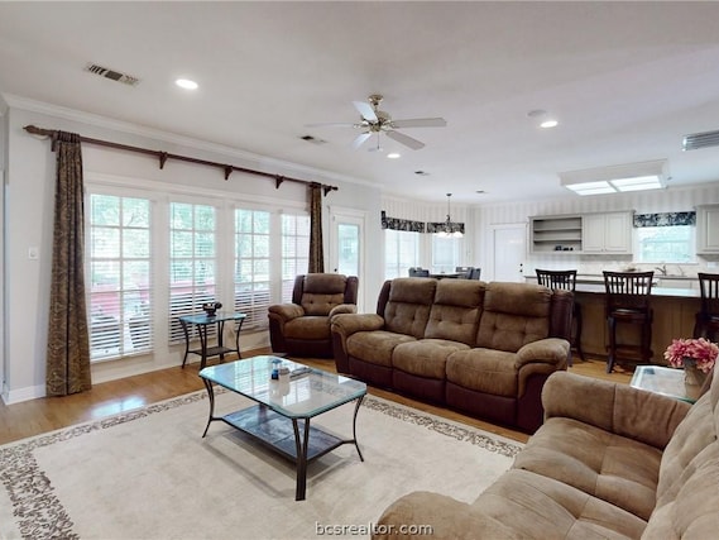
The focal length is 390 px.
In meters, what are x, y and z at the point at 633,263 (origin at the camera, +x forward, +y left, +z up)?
(7.44, -5.38, 0.13)

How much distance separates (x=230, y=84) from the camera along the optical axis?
319cm

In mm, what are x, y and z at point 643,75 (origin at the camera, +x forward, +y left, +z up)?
(2831, -2127, 1454)

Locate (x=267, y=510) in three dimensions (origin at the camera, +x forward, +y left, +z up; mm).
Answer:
(2028, 471, -1236)

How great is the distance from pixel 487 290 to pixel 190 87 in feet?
10.3

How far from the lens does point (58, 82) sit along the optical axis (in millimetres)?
3245

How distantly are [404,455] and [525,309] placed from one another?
5.47ft

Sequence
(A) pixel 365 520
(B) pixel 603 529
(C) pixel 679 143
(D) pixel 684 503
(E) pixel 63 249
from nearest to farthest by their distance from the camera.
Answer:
(D) pixel 684 503 < (B) pixel 603 529 < (A) pixel 365 520 < (E) pixel 63 249 < (C) pixel 679 143

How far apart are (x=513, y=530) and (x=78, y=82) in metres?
4.11

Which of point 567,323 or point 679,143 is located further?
point 679,143

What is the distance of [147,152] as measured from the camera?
435cm

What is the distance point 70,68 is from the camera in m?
3.00

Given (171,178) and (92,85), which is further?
(171,178)

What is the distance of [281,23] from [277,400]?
2.25 metres

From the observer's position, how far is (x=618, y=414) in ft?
5.88

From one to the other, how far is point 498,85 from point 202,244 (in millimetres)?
3731

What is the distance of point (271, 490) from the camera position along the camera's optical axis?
7.20 feet

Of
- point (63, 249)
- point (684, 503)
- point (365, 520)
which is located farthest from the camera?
point (63, 249)

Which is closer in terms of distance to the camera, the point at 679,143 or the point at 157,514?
the point at 157,514

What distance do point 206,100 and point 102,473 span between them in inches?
117

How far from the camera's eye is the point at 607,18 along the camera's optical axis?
2171 millimetres

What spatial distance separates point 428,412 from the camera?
3228mm

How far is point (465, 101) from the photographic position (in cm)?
341
